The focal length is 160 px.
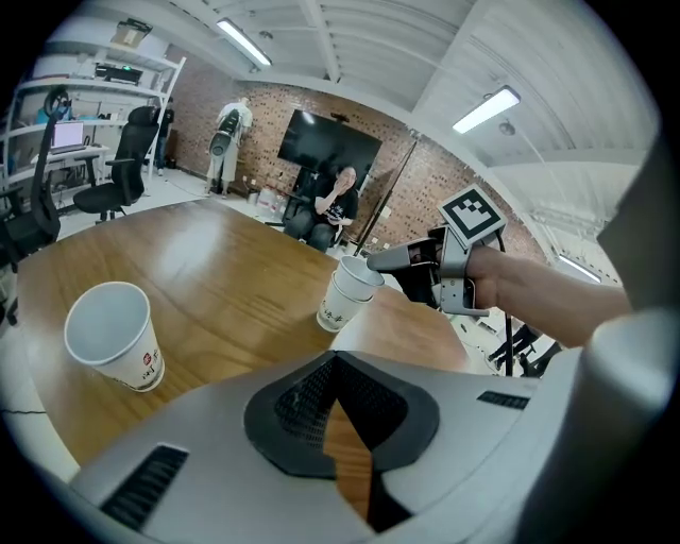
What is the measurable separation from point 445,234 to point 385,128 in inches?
122.95

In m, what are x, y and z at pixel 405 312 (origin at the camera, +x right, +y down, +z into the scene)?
(0.201, 0.127, 0.428)

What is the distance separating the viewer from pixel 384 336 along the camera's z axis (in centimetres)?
30.9

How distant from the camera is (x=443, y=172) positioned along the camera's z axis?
2.259m

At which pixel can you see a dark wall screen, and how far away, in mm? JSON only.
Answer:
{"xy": [319, 139], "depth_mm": 1701}

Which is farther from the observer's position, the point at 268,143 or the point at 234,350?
the point at 268,143

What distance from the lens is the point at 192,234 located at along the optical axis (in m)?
0.291

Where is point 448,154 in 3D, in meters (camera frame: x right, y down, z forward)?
(1.998, -2.004, 2.113)

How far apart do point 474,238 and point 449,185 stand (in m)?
3.238

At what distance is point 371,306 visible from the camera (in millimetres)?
380

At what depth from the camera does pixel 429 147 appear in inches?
83.79

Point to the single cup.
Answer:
(112, 336)

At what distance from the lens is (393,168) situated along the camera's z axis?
93.69 inches

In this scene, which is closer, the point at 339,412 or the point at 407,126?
the point at 339,412

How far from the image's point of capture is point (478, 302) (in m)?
0.159

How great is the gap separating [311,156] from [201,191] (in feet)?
6.937

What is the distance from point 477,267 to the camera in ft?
0.497

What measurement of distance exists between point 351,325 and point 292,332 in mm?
117

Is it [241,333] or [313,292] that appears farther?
[313,292]
